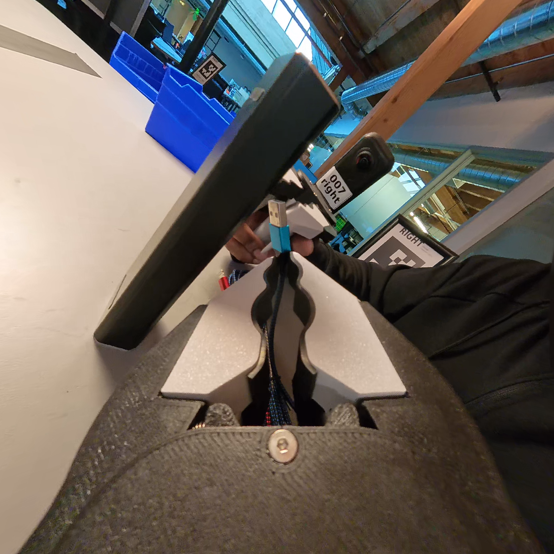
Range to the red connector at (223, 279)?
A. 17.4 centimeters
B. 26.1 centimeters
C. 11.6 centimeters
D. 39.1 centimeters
B

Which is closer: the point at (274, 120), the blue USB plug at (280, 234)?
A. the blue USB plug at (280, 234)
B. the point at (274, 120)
B

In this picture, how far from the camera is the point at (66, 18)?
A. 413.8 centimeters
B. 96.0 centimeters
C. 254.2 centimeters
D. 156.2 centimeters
D

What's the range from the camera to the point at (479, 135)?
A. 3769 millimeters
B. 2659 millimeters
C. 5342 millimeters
B

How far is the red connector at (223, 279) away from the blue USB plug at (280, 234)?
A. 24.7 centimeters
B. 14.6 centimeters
B

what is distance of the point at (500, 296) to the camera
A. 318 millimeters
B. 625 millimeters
A

